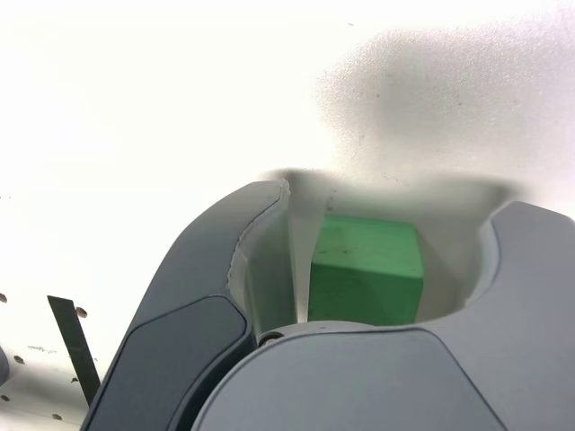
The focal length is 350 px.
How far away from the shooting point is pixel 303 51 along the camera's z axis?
0.436 feet

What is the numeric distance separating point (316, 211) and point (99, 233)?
0.126 m

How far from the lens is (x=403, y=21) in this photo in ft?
0.399

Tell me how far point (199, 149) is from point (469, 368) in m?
0.138

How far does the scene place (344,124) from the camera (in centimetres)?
14.2

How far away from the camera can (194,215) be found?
7.03 inches

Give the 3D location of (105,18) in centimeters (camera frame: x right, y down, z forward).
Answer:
(-7.4, -8.1, 14.3)

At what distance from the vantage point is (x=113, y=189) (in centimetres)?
18.2

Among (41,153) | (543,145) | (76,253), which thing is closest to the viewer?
(543,145)

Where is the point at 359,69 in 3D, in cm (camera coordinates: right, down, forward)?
(2.8, -5.5, 13.2)

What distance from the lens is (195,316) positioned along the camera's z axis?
7.1 cm

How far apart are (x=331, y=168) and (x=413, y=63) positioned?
0.166 feet

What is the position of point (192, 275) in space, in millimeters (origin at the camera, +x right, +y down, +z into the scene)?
(-21, 14, 81)

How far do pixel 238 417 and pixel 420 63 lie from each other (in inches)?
4.98

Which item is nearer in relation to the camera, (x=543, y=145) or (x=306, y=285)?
(x=543, y=145)

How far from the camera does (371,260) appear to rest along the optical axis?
0.412 feet

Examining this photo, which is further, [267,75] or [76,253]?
[76,253]

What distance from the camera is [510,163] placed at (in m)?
0.135

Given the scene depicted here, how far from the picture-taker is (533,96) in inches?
4.87

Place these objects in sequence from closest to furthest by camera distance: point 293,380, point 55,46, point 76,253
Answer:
1. point 293,380
2. point 55,46
3. point 76,253

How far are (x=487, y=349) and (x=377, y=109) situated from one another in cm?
10.3

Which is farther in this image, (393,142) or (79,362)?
(79,362)

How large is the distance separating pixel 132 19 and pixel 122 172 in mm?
71
